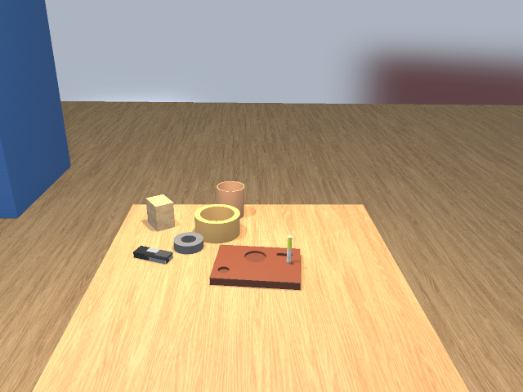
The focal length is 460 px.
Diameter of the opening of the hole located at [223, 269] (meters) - 0.022m
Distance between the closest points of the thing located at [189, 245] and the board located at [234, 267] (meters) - 0.038m
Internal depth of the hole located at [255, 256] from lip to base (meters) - 0.005m
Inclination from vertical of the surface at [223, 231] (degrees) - 0 deg
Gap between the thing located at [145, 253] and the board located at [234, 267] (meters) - 0.091m
